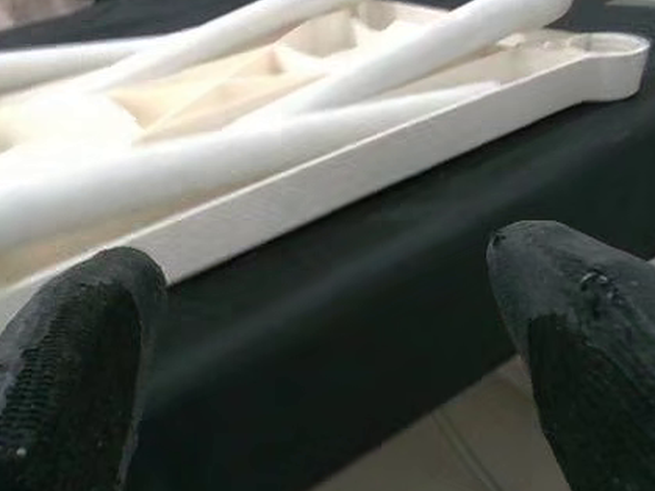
[INFO] farther target (the spot at pixel <422, 175>, the spot at pixel <257, 254>): the spot at pixel <422, 175>
[INFO] the spot at pixel <122, 124> z-depth: 449mm
[INFO] the spot at pixel <5, 257> depth value: 297mm
[INFO] d(the spot at pixel <232, 293>, the spot at pixel <422, 175>): 149mm
[INFO] larger camera distance the spot at pixel <2, 125> or the spot at pixel <232, 293>: the spot at pixel <2, 125>
[INFO] sensor-to-spot at pixel <569, 55> distance: 454mm
[INFO] line length the spot at pixel <569, 55> to the spot at pixel <257, 254>: 276mm
